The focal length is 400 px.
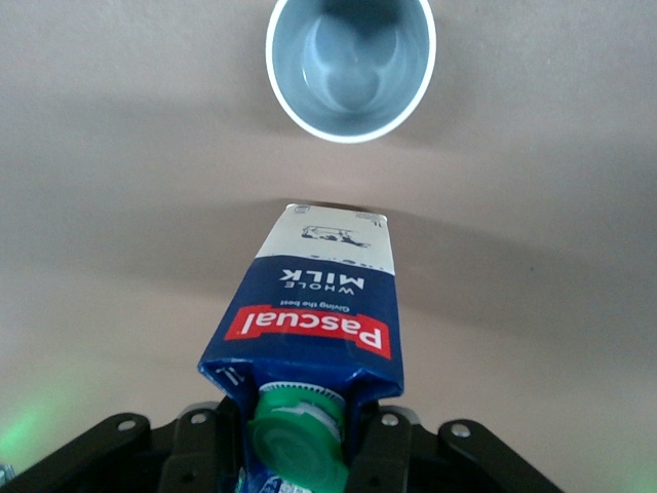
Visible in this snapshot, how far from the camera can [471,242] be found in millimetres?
326

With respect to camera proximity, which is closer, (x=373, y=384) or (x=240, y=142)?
(x=373, y=384)

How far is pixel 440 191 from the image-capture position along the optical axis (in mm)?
310

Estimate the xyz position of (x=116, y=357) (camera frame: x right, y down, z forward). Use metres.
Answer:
(-0.223, 0.111, 0.409)

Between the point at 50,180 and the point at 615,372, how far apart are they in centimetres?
53.2

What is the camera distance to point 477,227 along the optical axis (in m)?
0.320

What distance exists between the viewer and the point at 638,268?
32.4 centimetres

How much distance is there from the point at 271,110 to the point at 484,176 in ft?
0.552

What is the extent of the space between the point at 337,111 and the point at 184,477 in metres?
0.250

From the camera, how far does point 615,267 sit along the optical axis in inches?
12.80

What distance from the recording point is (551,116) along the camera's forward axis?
0.926 feet

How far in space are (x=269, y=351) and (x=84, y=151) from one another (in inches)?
11.61

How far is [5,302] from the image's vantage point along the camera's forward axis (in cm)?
39.1

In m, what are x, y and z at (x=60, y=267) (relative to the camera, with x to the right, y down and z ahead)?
(-0.254, 0.016, 0.369)

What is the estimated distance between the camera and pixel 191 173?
0.321 m

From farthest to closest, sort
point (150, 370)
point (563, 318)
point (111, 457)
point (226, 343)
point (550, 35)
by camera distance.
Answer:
point (150, 370), point (563, 318), point (550, 35), point (226, 343), point (111, 457)

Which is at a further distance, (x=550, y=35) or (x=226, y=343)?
(x=550, y=35)

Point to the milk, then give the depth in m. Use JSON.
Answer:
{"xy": [307, 308], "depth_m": 0.137}
